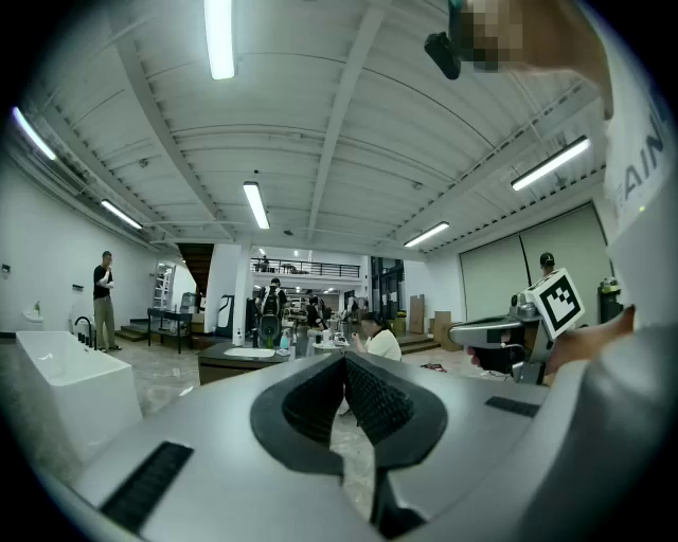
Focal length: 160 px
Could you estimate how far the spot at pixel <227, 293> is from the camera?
373 cm.
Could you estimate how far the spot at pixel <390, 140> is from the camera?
137 cm.
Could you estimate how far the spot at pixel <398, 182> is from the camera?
201 cm.
